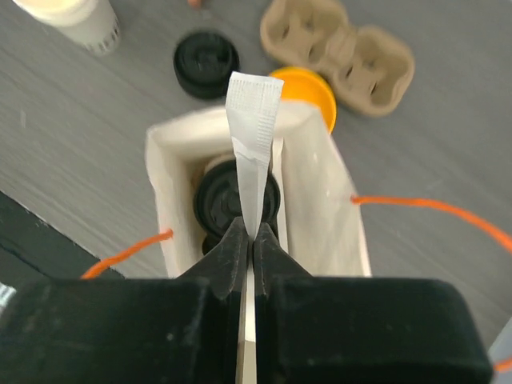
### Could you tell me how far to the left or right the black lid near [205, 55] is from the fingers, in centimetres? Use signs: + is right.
-6.8

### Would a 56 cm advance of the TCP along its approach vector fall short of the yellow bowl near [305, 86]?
no

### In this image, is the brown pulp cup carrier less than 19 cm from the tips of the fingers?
no

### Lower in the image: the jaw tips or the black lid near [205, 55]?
the jaw tips

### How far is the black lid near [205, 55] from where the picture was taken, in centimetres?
41.4

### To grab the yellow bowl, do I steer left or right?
right

